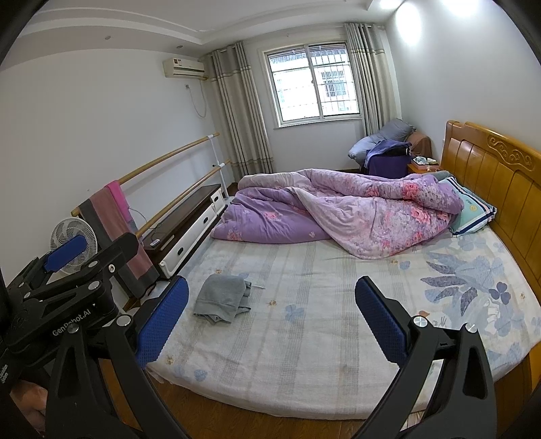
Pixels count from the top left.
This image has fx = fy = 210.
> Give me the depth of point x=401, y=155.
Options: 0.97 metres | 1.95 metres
1.95 metres
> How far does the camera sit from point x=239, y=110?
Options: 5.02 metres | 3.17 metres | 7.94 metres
3.17 metres
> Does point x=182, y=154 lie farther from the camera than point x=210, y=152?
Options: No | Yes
No
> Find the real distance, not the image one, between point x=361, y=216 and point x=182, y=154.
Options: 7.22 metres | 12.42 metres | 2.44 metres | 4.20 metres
2.44 metres
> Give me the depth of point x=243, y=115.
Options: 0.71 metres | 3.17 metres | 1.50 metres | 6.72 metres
3.17 metres
